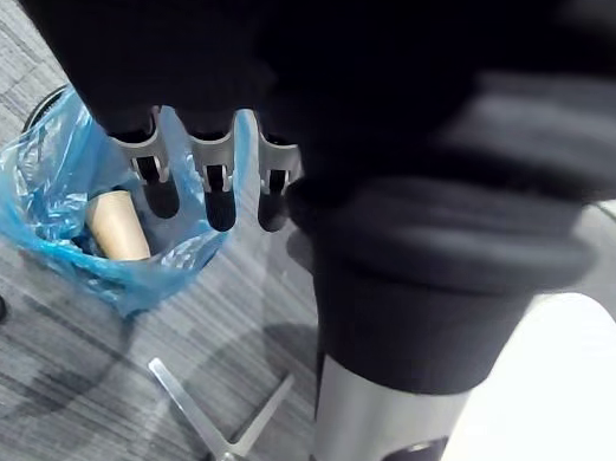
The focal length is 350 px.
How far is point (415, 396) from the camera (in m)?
0.071
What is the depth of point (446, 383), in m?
0.070
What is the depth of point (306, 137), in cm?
6.0
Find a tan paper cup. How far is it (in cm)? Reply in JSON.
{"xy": [120, 223], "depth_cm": 51.1}
